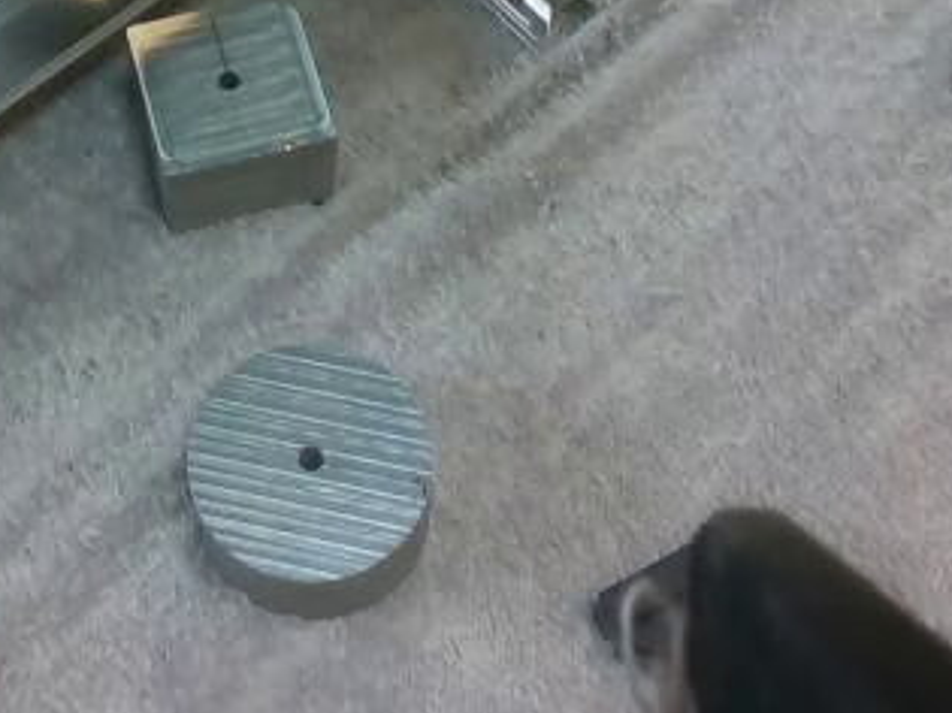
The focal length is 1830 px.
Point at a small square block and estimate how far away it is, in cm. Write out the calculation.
Location: (243, 134)
Edge pixels: (218, 17), (256, 210)
Size in pixels = √((256 − 218)² + (210 − 17)²) = 197 px
Physical size ≈ 4.5 cm
Depth = focal length × physical size / size in pixels = 1830 × 4.5 / 197 = 41.8 cm
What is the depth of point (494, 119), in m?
0.433
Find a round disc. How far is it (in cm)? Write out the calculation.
Location: (309, 454)
Edge pixels: (286, 610), (329, 354)
Size in pixels = √((329 − 286)² + (610 − 354)²) = 260 px
Physical size ≈ 5.1 cm
Depth = focal length × physical size / size in pixels = 1830 × 5.1 / 260 = 35.9 cm
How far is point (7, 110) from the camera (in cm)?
44.2
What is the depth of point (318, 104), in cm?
40.4
